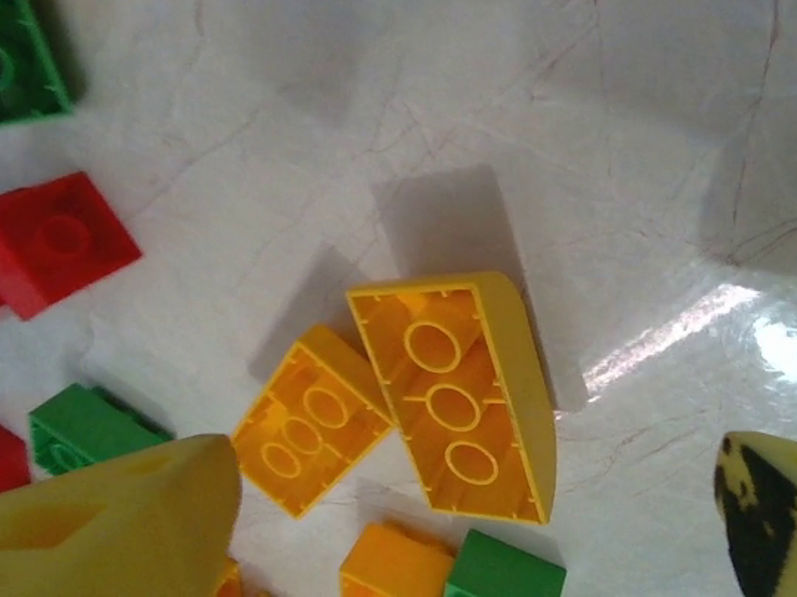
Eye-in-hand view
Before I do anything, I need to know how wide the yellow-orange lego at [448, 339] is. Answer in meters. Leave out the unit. 0.036
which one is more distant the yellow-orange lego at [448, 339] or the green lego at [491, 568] green lego
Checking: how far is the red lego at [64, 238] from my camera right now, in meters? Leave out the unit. 0.169
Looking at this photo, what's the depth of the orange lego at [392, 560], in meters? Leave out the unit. 0.180
